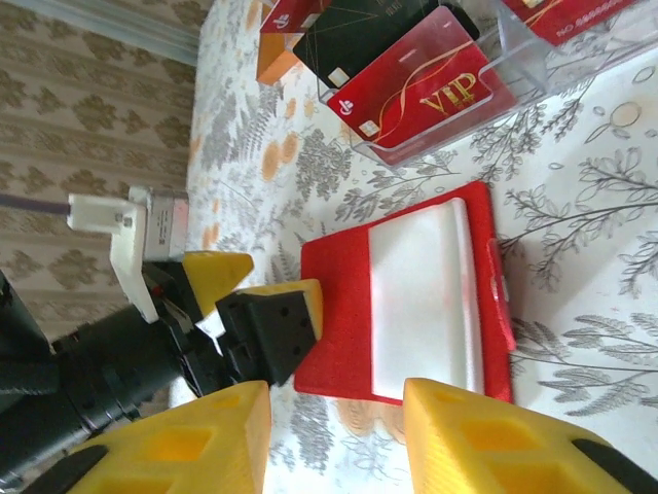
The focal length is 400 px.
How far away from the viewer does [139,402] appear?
23.4 centimetres

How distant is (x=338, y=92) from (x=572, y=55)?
107 mm

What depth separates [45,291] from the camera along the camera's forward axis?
645 mm

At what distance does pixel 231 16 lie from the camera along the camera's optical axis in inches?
23.22

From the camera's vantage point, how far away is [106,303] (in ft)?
2.262

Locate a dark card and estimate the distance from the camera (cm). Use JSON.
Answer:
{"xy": [360, 36], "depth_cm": 19.3}

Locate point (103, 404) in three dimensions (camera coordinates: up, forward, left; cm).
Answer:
(-8.7, 21.8, 12.5)

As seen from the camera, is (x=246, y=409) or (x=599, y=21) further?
(x=599, y=21)

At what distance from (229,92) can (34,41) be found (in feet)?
1.363

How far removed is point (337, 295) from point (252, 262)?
112mm

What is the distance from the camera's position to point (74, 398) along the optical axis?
0.688 feet

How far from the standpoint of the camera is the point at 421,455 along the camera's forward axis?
0.081m

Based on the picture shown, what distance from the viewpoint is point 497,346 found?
0.170m

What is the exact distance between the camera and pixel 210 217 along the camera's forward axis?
1.858 feet

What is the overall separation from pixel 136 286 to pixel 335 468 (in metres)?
0.170

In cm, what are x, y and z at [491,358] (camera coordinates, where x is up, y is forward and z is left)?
(-4.8, 17.1, -6.9)

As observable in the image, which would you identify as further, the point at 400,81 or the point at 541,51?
the point at 400,81

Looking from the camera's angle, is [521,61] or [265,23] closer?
[521,61]
